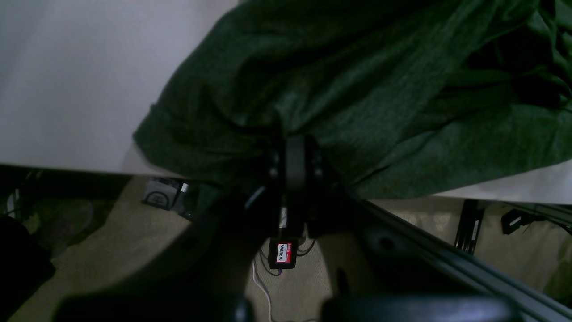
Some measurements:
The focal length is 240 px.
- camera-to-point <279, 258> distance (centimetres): 85
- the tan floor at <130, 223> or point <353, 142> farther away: tan floor at <130, 223>
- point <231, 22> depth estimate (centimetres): 11
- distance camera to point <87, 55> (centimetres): 11
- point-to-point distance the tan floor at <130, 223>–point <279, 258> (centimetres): 52
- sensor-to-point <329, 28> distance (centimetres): 12
